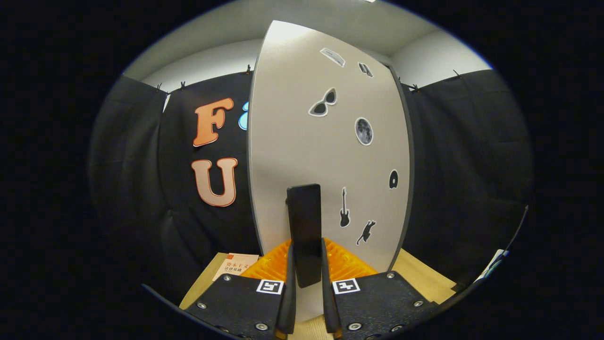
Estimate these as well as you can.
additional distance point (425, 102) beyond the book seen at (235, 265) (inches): 12
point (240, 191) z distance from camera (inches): 31
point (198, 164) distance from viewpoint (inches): 30
